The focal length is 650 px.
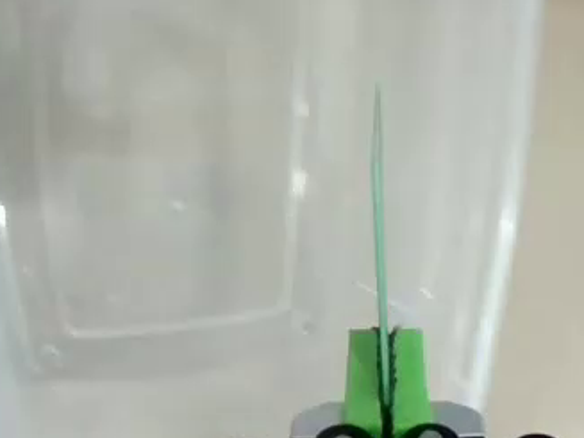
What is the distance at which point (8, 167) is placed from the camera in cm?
25.6

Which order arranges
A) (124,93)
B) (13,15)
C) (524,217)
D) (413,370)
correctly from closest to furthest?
(413,370) < (13,15) < (124,93) < (524,217)

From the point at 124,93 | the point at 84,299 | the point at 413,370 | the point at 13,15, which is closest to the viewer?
the point at 413,370

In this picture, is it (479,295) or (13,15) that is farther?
(479,295)

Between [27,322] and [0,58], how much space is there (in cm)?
11.8

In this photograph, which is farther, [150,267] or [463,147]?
[463,147]

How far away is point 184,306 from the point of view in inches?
12.11

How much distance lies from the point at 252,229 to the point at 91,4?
12.7cm

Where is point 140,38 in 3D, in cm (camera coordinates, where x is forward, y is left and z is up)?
(25.9, 6.5, 7.4)

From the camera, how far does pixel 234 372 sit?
12.99 inches

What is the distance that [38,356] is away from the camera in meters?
0.287

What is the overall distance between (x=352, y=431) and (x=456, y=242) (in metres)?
0.260

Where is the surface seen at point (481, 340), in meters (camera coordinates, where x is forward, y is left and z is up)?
(0.392, -0.118, -0.079)

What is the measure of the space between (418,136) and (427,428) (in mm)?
232

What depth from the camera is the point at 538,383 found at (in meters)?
0.430

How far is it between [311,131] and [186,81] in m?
0.065

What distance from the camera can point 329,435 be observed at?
111mm

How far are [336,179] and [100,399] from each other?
0.162 m

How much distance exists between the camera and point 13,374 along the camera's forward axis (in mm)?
285

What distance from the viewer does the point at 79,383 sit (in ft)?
0.981

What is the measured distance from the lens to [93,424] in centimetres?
30.9

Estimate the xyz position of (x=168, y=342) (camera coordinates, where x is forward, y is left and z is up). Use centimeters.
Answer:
(31.1, 6.1, -6.1)

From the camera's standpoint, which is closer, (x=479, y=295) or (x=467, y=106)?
(x=467, y=106)
